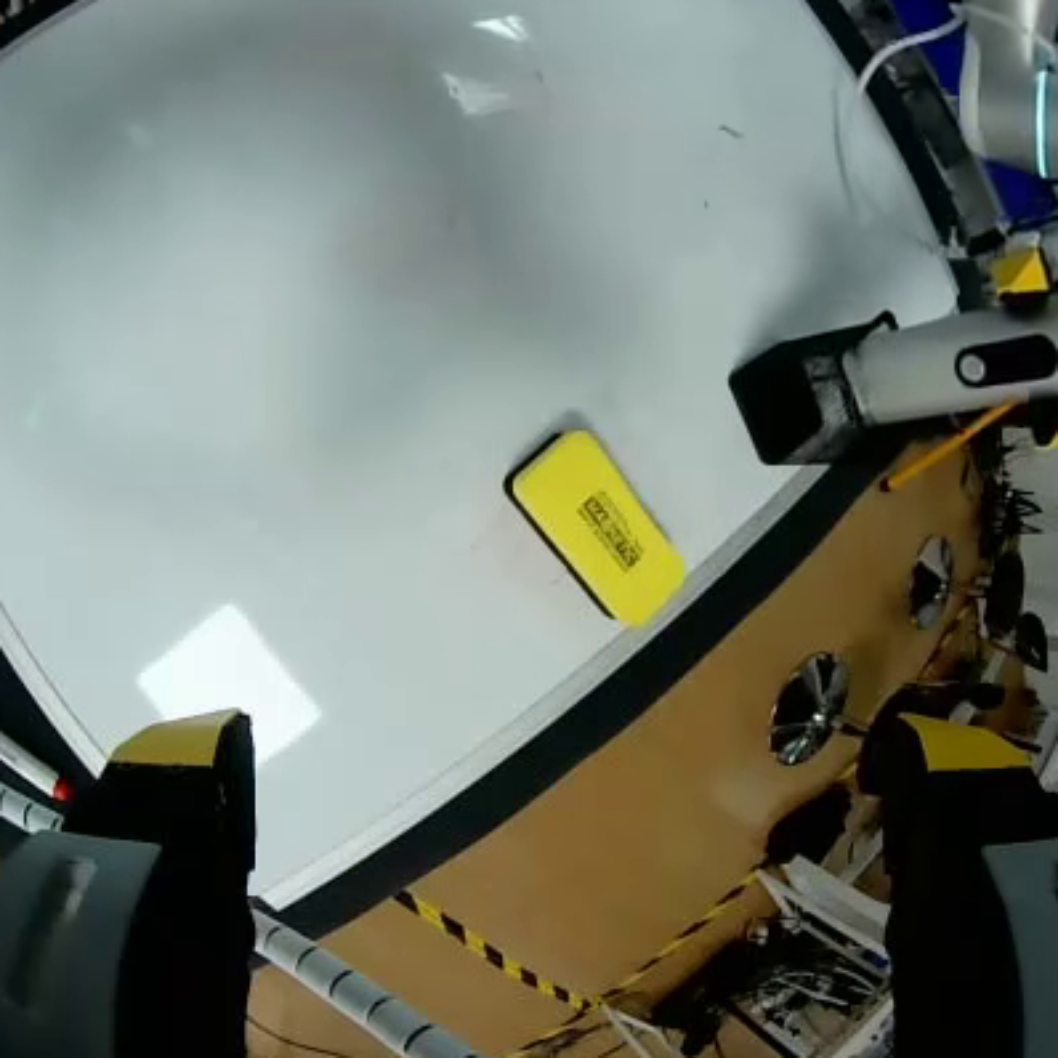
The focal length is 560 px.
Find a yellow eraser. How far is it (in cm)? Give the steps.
Pixel: (570, 490)
Opposite edges: (565, 557), (638, 500)
Size in the image = sqrt((638 - 565)**2 + (557 - 500)**2) = 93 px
Real size ~ 5.0 cm
Distance from the camera = focal length * real size / size in the image = 560 * 5.0 / 93 = 30.1 cm
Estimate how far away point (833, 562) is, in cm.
157.5
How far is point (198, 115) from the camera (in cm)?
21.1
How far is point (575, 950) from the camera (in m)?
1.210
